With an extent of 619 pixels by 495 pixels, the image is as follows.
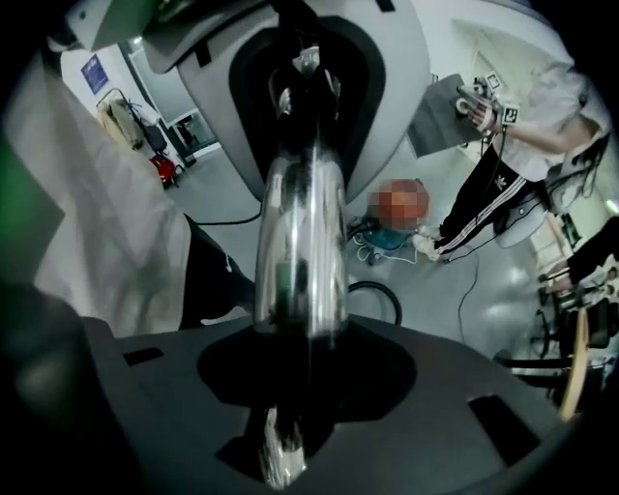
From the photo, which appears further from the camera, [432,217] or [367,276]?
[432,217]

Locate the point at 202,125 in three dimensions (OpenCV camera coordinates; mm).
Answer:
(-1573, -1809, 1610)

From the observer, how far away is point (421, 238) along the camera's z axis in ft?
3.186

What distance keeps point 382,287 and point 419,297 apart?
0.923 ft

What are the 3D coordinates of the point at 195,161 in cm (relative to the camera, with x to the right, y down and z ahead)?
(-172.1, -127.4, 182.5)

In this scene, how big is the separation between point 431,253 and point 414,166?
1.162 m

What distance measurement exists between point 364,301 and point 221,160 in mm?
2313

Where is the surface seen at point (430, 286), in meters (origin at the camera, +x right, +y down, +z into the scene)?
(0.878, 0.309, 0.812)

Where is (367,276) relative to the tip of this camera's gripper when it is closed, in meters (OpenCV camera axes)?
(0.410, 0.165, 0.789)

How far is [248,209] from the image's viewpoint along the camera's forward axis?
4.039 feet

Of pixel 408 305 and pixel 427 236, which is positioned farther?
pixel 427 236

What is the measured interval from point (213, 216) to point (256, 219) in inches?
18.84

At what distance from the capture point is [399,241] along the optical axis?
2.514 ft

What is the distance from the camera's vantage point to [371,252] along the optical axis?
889 millimetres

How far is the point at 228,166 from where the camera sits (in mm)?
1608

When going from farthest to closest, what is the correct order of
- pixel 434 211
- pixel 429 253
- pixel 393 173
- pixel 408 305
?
pixel 393 173 → pixel 434 211 → pixel 429 253 → pixel 408 305

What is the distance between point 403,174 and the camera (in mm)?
1334

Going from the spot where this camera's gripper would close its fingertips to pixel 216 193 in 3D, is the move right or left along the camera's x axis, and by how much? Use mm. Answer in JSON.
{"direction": "left", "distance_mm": 942}

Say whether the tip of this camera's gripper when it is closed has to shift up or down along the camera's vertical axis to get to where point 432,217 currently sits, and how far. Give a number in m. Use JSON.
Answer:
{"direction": "up", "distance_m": 0.282}

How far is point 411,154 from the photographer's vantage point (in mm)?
1532

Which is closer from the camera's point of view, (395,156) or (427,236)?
(427,236)

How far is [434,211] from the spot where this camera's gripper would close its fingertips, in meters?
1.607

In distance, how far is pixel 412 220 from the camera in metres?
0.627

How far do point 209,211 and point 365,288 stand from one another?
4.947 ft

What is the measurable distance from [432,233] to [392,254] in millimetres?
483

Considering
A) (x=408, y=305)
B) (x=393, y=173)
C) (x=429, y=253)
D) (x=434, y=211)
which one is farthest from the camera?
(x=393, y=173)

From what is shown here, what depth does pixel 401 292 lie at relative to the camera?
2.705 ft
